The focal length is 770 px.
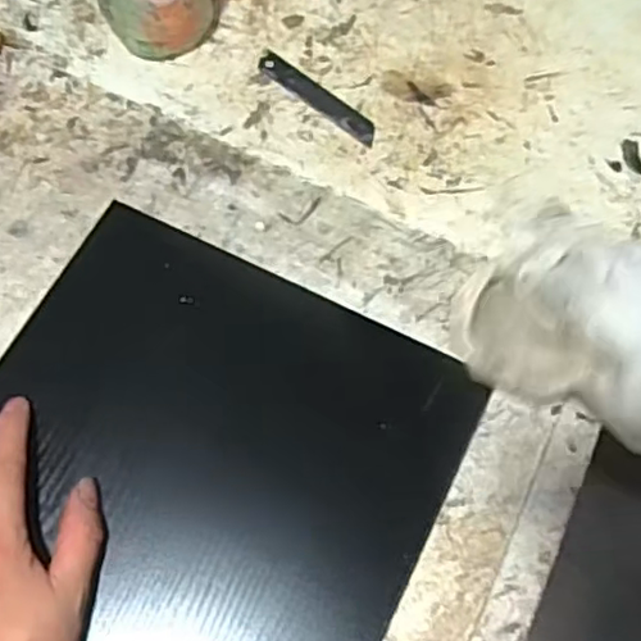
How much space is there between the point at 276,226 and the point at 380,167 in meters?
0.083

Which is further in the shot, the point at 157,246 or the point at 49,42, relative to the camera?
the point at 49,42

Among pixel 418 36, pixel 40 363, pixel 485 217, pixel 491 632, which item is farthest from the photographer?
pixel 418 36

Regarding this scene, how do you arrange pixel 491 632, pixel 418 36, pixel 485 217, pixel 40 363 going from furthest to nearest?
pixel 418 36 > pixel 485 217 > pixel 40 363 > pixel 491 632

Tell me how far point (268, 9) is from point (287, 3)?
14 millimetres

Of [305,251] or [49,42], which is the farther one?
[49,42]

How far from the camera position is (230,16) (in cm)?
53.4

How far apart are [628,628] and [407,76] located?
100.5 centimetres

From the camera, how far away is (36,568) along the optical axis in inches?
13.28

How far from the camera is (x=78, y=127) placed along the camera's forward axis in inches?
18.71

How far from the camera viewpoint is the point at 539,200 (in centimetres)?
44.5

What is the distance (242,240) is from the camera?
0.447 meters

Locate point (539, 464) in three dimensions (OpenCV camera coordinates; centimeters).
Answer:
(11.6, 7.7, 40.6)

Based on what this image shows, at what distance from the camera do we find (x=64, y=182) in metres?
0.459

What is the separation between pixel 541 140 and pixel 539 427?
198 millimetres

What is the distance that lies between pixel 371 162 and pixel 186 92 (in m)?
0.130

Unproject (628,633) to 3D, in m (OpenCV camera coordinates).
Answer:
(0.475, 0.483, 1.171)

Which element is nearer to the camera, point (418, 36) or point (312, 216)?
point (312, 216)

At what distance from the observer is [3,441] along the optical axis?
364mm

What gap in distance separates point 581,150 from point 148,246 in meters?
0.280

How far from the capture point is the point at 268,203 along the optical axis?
1.502 feet

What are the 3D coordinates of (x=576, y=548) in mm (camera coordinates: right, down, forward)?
(409, 364, 1218)

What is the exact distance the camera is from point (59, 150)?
0.468 meters
